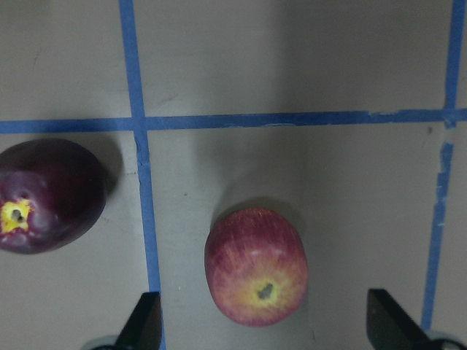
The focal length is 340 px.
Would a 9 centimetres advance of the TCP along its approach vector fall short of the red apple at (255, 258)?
No.
